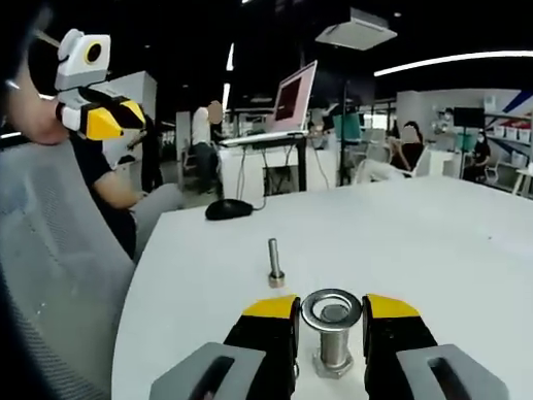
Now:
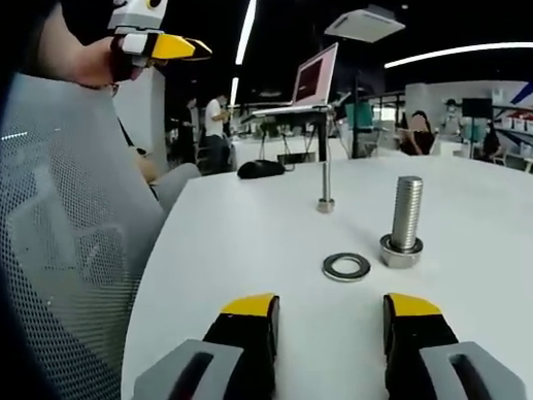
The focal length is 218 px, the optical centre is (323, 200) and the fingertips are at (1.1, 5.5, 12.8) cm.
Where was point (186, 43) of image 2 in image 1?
[112, 124]
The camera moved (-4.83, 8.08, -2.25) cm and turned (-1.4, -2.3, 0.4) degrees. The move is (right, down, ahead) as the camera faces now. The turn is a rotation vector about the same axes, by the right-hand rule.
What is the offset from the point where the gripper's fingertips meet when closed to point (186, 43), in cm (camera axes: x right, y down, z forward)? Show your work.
Match in image 1: (112, 124)
Lens distortion: too large to triangulate
Depth: about 13.6 cm
Right of the camera: about -13.2 cm
Down from the camera: about -15.0 cm
Offset = (right, down, depth) - fingertips = (-13.2, -15.0, 13.6) - (1.1, 5.5, 12.8) = (-14.3, -20.5, 0.8) cm
Would the fingertips close on that exact spot? no
